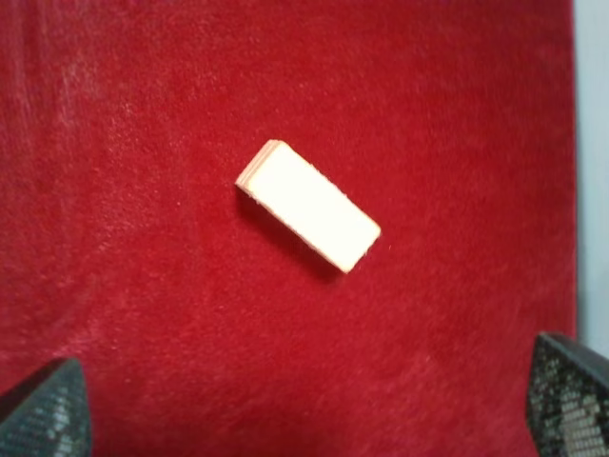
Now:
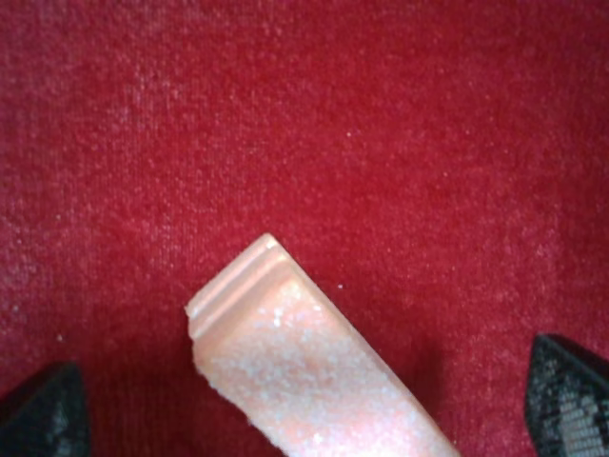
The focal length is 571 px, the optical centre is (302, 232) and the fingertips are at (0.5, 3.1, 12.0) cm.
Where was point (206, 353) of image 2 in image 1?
[246, 185]
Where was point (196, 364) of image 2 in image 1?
[243, 190]
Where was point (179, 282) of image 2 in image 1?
[230, 171]
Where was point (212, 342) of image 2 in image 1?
[248, 179]
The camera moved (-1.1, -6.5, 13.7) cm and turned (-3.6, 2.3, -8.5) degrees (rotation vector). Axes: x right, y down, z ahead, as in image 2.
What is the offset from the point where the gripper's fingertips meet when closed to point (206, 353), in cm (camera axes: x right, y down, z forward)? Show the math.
Same point in image 1: (246, 185)
Lens distortion: small
With the camera's turn undone = (246, 185) rotated by (3.6, -2.3, 8.5) degrees = (233, 139)
Shift in y = 139 - 353 = -214 px
Pixels from centre = 139 - 232 = -93 px
Depth = (focal length · move down - pixels from centre · move ahead) / shift = (571 · (-6.5) - (-93) · 13.7) / (-214) = (-3711.5 - (-1274.1)) / (-214) = -2437.4 / (-214) = 11.4 cm
Right of the camera = (x - centre x) · depth / focal length = (206 - 302) · 11.4 / 571 = -1.9 cm
Down from the camera = (y - centre y) · depth / focal length = (353 - 232) · 11.4 / 571 = 2.4 cm
From the fingertips = (right, down, depth) - fingertips = (-1.9, 2.4, 11.4) - (0.5, 3.1, 12.0) = (-2.4, -0.7, -0.6) cm
Between the fingers? maybe
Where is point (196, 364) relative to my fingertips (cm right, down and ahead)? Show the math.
Same point in image 1: (243, 190)
Lens distortion: small
With the camera's turn undone = (243, 190) rotated by (3.6, -2.3, 8.5) degrees = (229, 143)
Shift in y = 143 - 364 = -221 px
Pixels from centre = 143 - 232 = -89 px
Depth = (focal length · move down - pixels from centre · move ahead) / shift = (571 · (-6.5) - (-89) · 13.7) / (-221) = (-3711.5 - (-1219.3)) / (-221) = -2492.2 / (-221) = 11.3 cm
Right of the camera = (x - centre x) · depth / focal length = (196 - 302) · 11.3 / 571 = -2.1 cm
Down from the camera = (y - centre y) · depth / focal length = (364 - 232) · 11.3 / 571 = 2.6 cm
From the fingertips = (right, down, depth) - fingertips = (-2.1, 2.6, 11.3) - (0.5, 3.1, 12.0) = (-2.6, -0.5, -0.7) cm
Between the fingers? maybe
